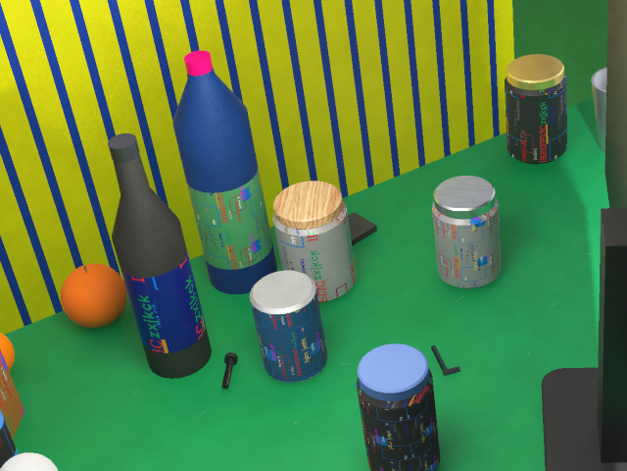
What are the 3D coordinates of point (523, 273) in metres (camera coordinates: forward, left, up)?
(1.420, -0.256, -0.046)

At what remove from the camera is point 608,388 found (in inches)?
43.09

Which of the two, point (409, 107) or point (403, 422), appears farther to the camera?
point (409, 107)

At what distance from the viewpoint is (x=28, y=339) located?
56.88 inches

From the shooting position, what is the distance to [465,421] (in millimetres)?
1237

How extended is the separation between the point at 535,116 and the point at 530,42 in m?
1.667

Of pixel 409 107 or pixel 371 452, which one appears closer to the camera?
pixel 371 452

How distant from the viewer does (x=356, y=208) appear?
1.576 metres

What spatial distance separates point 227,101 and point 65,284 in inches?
12.10

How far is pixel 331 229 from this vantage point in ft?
4.473

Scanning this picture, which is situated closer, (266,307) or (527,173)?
(266,307)

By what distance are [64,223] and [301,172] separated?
0.410 meters

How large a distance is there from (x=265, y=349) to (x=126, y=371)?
7.27 inches

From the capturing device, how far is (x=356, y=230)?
1521 mm

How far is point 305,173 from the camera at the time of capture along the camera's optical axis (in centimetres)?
198.0

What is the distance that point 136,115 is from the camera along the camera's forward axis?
5.835 feet

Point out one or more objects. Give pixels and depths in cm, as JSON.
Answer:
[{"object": "bolt", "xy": [229, 363], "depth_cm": 134.3}, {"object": "jar", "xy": [536, 109], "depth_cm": 154.5}]

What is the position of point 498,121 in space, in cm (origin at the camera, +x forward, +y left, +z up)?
(212.2, -33.6, 20.7)
